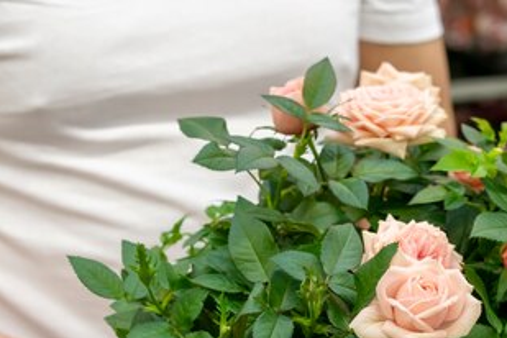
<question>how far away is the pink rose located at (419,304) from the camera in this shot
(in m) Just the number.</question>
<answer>1.145</answer>
